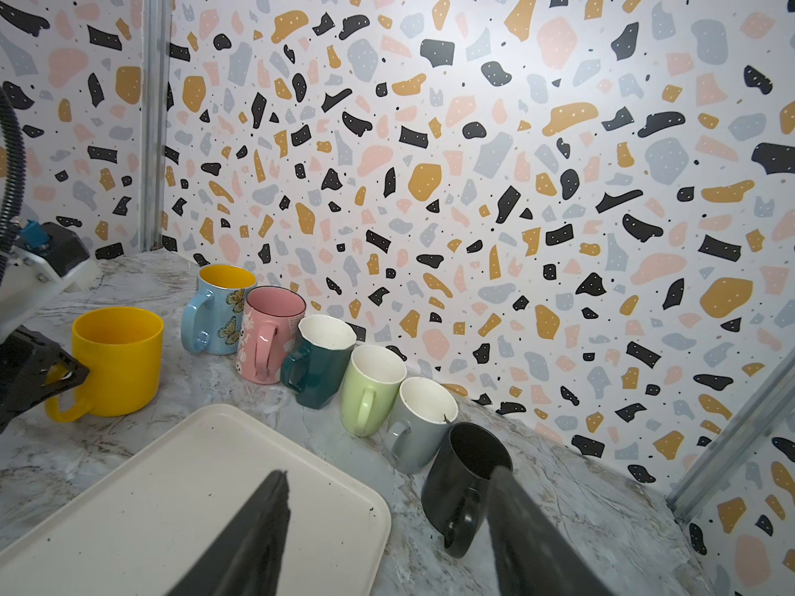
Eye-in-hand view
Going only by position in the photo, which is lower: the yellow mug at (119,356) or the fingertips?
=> In the photo, the fingertips appear lower than the yellow mug at (119,356).
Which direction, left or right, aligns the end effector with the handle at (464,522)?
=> That's right.
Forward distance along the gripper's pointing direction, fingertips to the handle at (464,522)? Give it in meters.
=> Something like 0.143 m.
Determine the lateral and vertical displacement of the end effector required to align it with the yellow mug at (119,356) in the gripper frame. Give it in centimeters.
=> Go 28.1 cm to the left and 12.6 cm down.
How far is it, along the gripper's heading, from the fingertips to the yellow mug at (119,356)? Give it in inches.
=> About 9.0 in along the axis.
